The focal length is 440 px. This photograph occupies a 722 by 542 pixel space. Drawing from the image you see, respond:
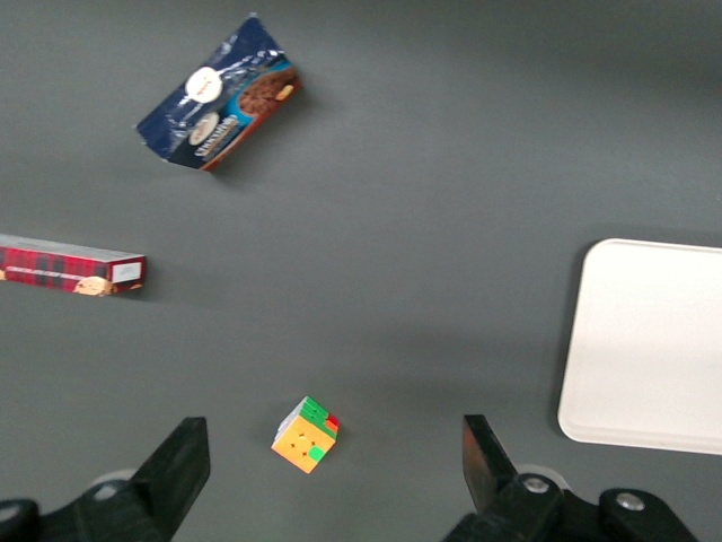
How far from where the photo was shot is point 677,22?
19.51 inches

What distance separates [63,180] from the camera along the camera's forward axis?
20.95 inches

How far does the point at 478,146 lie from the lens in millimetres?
519

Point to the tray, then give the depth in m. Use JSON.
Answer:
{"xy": [648, 344], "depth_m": 0.550}

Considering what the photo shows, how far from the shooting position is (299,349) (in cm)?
56.1

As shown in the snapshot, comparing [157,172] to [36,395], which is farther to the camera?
[36,395]

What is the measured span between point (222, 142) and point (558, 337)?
467mm

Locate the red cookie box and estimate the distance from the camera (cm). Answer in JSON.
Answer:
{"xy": [70, 273], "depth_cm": 46.9}

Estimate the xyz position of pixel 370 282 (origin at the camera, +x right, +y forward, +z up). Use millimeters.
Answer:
(8, 546, -7)

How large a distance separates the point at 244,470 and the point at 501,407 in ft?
1.159

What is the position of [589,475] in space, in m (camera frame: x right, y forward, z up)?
(0.301, 0.581, -0.266)

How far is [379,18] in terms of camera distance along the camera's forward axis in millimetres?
499

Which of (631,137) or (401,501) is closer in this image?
(631,137)

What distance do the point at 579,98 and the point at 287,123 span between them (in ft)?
1.130

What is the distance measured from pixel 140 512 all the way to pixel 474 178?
496mm

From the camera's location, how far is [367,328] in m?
0.555

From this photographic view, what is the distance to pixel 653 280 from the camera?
538mm

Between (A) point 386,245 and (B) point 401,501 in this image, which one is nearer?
(A) point 386,245

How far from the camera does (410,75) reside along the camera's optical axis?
0.508m
